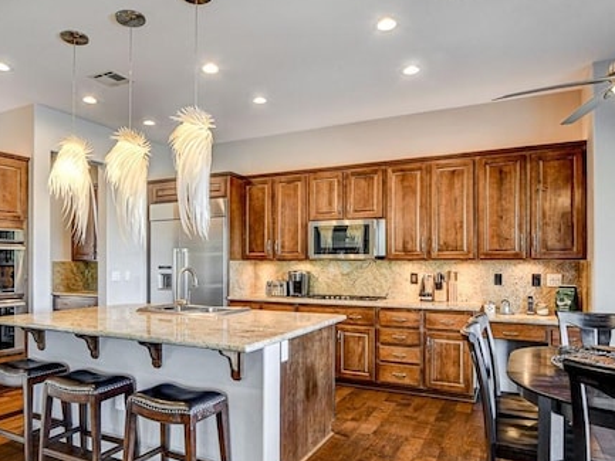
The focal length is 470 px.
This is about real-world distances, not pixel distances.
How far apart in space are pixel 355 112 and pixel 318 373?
3.18 m

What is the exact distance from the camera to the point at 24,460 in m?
2.87

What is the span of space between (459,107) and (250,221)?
2.72m

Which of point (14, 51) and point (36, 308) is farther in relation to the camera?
point (36, 308)

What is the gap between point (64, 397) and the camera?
8.68 ft

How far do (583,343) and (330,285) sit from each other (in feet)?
9.72

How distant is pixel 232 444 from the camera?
2.65 metres

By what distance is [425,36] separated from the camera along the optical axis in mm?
3601

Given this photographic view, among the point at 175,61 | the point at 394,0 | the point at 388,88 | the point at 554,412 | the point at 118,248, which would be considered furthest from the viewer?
the point at 118,248

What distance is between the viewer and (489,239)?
4843 millimetres

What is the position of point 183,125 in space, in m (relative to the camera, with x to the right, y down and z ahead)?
(-0.80, -0.68, 3.00)

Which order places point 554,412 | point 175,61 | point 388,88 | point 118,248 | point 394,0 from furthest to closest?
point 118,248 → point 388,88 → point 175,61 → point 394,0 → point 554,412

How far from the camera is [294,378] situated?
9.66 feet

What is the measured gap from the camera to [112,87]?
4388 millimetres

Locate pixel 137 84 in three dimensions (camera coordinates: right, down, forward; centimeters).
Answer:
(-161, -137, 435)

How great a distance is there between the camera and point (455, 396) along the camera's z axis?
15.1 ft

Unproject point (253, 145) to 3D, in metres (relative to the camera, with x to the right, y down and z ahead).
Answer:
(-0.75, -1.15, 6.39)

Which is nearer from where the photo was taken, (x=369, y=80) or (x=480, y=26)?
(x=480, y=26)

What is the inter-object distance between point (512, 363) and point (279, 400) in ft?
4.25

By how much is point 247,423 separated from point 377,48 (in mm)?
2910

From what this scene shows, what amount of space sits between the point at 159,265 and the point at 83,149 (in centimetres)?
273

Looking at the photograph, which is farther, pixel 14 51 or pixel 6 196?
pixel 6 196

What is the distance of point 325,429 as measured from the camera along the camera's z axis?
3.46 meters
